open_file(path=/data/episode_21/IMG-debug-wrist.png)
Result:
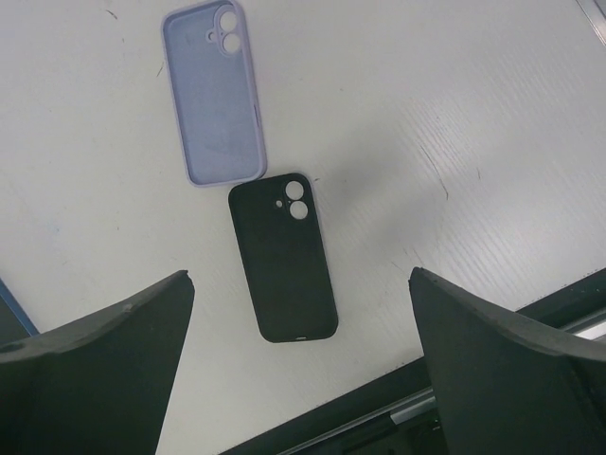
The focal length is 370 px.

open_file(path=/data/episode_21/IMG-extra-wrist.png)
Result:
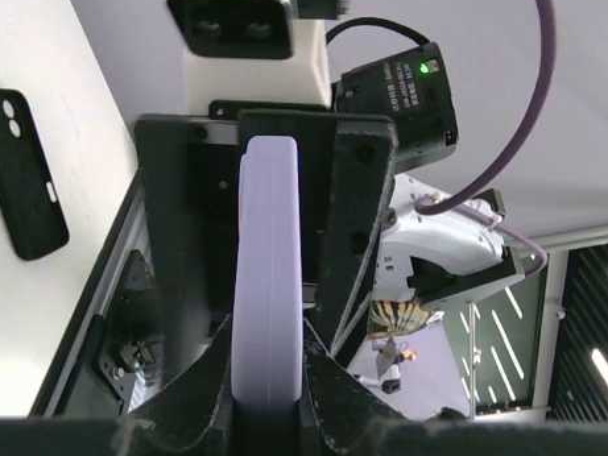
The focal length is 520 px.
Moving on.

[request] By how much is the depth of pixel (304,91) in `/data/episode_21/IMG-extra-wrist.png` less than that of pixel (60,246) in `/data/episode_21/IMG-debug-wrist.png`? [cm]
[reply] 19
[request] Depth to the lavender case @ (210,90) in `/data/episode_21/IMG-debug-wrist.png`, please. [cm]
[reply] 32
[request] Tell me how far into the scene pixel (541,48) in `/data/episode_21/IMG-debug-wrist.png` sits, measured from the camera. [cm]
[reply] 26
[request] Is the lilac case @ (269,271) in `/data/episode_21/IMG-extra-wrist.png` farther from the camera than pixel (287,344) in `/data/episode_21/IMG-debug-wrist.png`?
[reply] no
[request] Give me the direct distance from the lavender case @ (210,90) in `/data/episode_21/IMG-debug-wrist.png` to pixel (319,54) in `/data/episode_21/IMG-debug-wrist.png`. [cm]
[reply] 10
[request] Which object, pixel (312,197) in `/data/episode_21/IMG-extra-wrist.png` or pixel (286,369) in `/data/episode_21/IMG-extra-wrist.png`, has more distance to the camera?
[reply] pixel (312,197) in `/data/episode_21/IMG-extra-wrist.png`
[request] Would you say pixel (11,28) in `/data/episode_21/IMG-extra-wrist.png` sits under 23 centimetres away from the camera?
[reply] no
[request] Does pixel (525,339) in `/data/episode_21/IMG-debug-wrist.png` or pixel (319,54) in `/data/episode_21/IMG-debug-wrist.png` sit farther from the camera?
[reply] pixel (319,54) in `/data/episode_21/IMG-debug-wrist.png`
